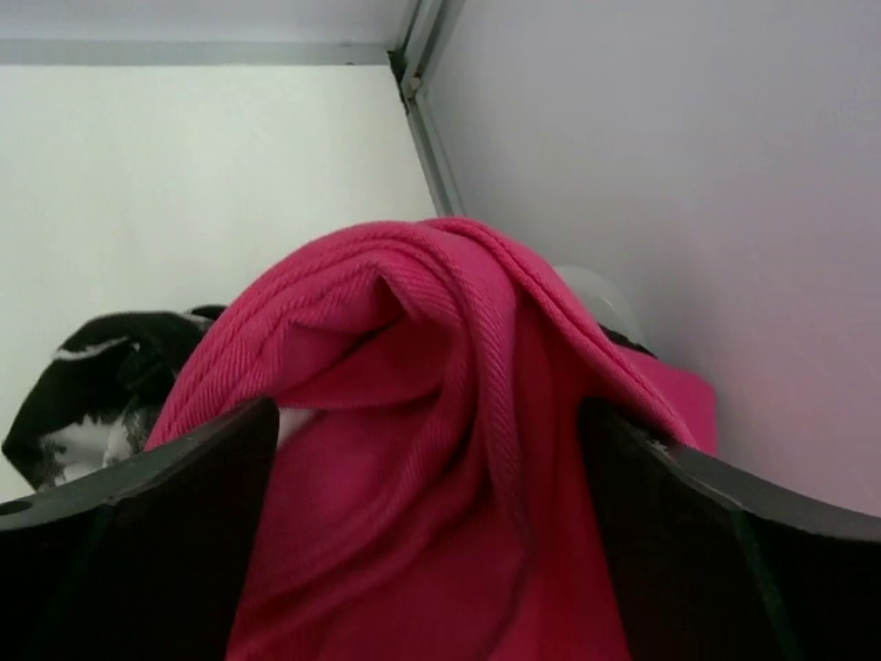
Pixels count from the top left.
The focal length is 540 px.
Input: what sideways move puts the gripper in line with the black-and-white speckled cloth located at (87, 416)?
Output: Close to 11.3 cm left.
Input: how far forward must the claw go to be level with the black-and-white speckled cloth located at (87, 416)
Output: 1.3 cm along the approach axis.
